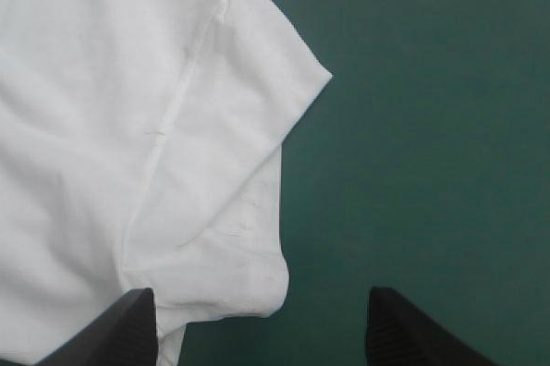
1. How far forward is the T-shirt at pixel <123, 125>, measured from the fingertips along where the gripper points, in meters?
Approximately 0.170 meters
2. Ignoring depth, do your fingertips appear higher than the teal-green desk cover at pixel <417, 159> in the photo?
No
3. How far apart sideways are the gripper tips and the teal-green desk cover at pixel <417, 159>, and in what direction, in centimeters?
Right: 9.9 centimeters
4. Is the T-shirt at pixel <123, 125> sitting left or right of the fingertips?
Left
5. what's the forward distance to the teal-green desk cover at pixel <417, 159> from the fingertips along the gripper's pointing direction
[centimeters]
Approximately 17.0 centimeters
